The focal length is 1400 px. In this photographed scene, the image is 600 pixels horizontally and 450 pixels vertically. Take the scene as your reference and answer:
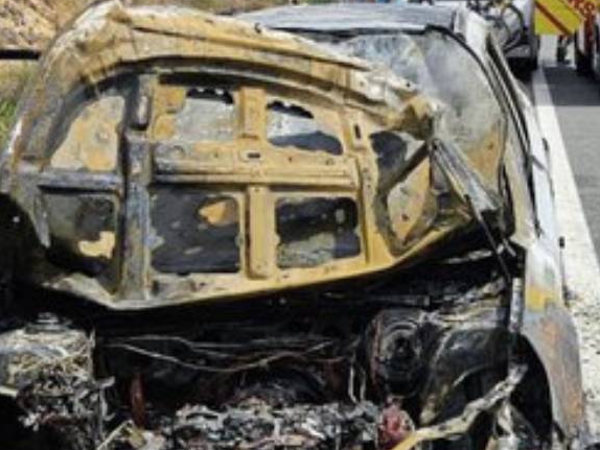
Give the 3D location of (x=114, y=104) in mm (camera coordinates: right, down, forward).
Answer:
(-661, -429, 4983)

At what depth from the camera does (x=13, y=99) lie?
15.7 metres

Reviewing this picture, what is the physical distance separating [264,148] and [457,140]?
3.31ft

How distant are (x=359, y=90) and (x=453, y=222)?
0.57m

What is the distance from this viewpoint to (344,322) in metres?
5.00

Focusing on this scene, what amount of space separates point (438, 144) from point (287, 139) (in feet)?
1.87

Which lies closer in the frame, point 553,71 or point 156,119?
point 156,119

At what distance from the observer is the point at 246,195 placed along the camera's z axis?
493 cm

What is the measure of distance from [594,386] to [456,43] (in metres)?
1.66

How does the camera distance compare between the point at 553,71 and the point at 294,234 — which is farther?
the point at 553,71

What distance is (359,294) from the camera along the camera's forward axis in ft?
16.2

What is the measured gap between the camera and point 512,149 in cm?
569

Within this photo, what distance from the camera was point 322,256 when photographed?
4.84 metres

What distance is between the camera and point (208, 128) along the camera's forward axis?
506 centimetres

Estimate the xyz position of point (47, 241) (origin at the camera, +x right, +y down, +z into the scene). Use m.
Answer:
(-0.86, 0.06, 4.73)

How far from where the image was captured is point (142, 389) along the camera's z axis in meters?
4.95

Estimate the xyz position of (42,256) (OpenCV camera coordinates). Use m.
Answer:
(-0.88, 0.11, 4.76)

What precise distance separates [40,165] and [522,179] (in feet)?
6.35

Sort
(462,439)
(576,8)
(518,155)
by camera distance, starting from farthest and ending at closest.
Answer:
1. (576,8)
2. (518,155)
3. (462,439)

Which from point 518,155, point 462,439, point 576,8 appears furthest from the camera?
point 576,8

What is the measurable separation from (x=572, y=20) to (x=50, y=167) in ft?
58.2

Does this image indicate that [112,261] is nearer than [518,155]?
Yes

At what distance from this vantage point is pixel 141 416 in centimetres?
484
